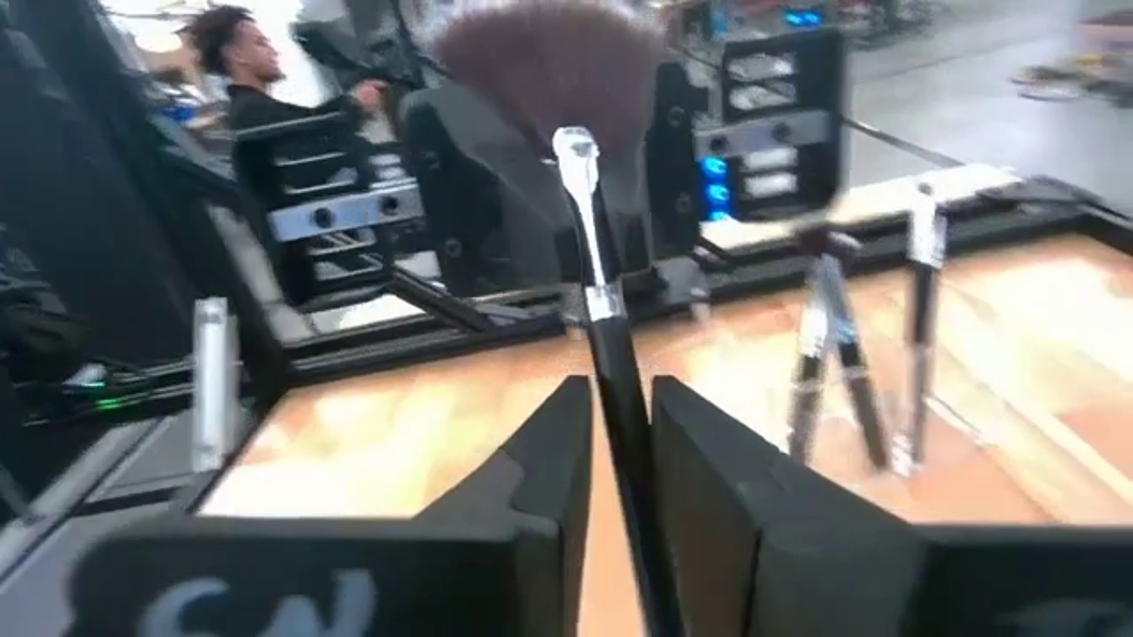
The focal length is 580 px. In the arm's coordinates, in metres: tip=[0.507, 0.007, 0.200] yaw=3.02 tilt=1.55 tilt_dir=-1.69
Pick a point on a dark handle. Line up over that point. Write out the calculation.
Dark handle: at (620, 416)
Going straight down, the gripper lands at: (621, 417)
Gap right in the picture ~ 0.000 m
Gap up in the picture ~ -0.007 m
Picture right, in the arm's axes = (cos(yaw), sin(yaw)) = (cos(3.02), sin(3.02)) = (-0.993, 0.121)
Picture up, in the arm's axes = (-sin(yaw), cos(yaw)) = (-0.121, -0.993)
Move = gap right * picture right + gap up * picture up = 0.000 * (-0.993, 0.121) + (-0.007) * (-0.121, -0.993) = (0.001, 0.007) m
Goal = tip + move = (0.507, 0.007) + (0.001, 0.007) = (0.508, 0.014) m
Distance to move = sqrt(0.001**2 + 0.007**2) = 0.007 m
Already lined up (within 0.02 m)? 0.007 < 0.02, so yes
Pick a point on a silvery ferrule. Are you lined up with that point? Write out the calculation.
Silvery ferrule: at (576, 160)
Going straight down, the gripper lands at: (621, 417)
Gap right in the picture ~ 0.002 m
Gap up in the picture ~ 0.024 m
Picture right, in the arm's axes = (cos(yaw), sin(yaw)) = (cos(3.02), sin(3.02)) = (-0.993, 0.121)
Picture up, in the arm's axes = (-sin(yaw), cos(yaw)) = (-0.121, -0.993)
Move = gap right * picture right + gap up * picture up = 0.002 * (-0.993, 0.121) + 0.024 * (-0.121, -0.993) = (-0.005, -0.024) m
Goal = tip + move = (0.507, 0.007) + (-0.005, -0.024) = (0.502, -0.017) m
Distance to move = sqrt((-0.005)**2 + (-0.024)**2) = 0.025 m
Lined up (within 0.02 m)? 0.025 >= 0.02, so no
